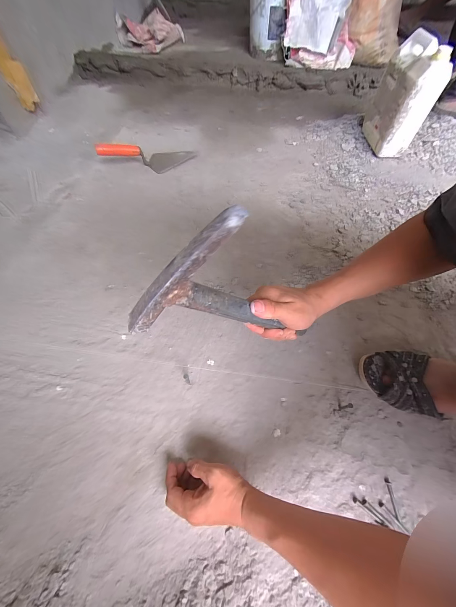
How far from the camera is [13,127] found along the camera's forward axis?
34.11 inches

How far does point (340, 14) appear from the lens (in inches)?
44.24

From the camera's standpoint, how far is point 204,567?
0.33m

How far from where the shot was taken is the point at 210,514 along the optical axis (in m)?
0.30

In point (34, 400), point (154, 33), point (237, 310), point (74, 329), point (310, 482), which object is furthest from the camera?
point (154, 33)

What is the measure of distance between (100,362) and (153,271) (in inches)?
9.50

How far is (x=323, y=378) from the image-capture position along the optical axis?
45.8cm

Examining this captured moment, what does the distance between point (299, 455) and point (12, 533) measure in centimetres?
44.2

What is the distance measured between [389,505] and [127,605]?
387 mm

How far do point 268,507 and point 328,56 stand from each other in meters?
1.79

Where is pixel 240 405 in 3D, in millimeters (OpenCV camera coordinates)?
(23, 186, 433)

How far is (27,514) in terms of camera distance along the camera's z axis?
35.5 centimetres

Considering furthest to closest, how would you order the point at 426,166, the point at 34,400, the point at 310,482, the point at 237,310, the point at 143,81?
the point at 143,81
the point at 426,166
the point at 34,400
the point at 310,482
the point at 237,310

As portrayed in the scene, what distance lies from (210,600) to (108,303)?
51.7cm

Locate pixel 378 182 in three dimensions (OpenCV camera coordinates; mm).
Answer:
(489, -395, 768)

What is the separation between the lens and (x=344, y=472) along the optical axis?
0.38 meters

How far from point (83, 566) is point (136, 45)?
222.4 centimetres

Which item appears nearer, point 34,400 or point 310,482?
point 310,482

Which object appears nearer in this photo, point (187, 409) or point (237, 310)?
point (237, 310)

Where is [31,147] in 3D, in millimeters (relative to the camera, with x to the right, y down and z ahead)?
(-748, -595, 901)

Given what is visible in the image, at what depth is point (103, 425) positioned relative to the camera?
1.368ft

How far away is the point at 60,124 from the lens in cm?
95.9

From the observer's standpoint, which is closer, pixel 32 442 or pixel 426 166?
pixel 32 442
